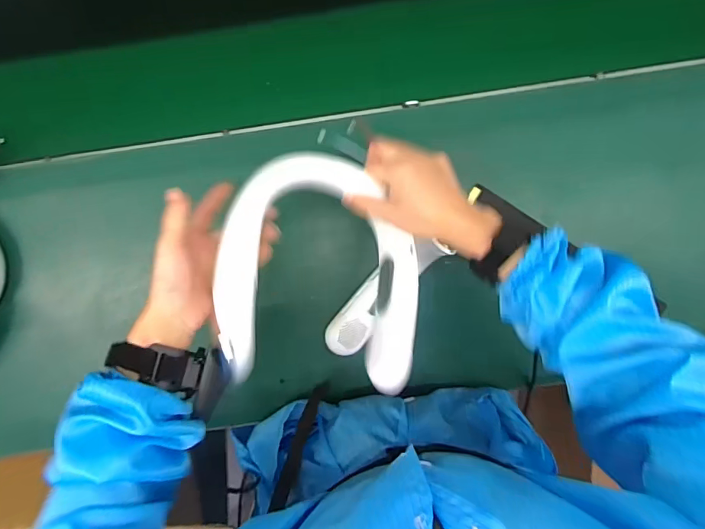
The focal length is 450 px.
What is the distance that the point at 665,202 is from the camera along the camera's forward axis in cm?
69.0

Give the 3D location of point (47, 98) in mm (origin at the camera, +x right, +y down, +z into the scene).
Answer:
(-408, -222, 574)

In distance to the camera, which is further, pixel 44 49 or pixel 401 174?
pixel 44 49

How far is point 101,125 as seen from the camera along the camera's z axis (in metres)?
0.643

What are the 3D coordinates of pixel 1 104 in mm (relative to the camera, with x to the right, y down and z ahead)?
(-451, -205, 547)

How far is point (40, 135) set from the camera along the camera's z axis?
581mm

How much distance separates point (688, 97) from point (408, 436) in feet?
1.846

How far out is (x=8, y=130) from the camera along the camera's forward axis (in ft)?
1.848

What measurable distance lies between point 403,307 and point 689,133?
497mm

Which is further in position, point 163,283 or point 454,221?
point 454,221

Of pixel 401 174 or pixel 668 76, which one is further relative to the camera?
pixel 668 76

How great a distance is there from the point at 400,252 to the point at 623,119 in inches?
16.65

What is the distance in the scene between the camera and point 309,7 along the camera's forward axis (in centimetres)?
79.6

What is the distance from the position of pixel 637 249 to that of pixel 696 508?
1.696 feet

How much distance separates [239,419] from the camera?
60.3 cm

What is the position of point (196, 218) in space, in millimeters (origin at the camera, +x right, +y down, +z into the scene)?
(-148, -43, 416)

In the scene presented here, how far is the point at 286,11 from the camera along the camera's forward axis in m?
0.785

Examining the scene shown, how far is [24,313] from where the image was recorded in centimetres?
59.2

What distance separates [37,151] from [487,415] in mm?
667

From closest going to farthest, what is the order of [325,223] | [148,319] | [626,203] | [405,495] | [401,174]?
[405,495]
[148,319]
[401,174]
[325,223]
[626,203]

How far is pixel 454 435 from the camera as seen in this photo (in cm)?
47.4

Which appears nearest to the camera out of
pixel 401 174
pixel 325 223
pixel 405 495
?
pixel 405 495

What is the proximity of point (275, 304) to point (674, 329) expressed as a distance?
0.437m
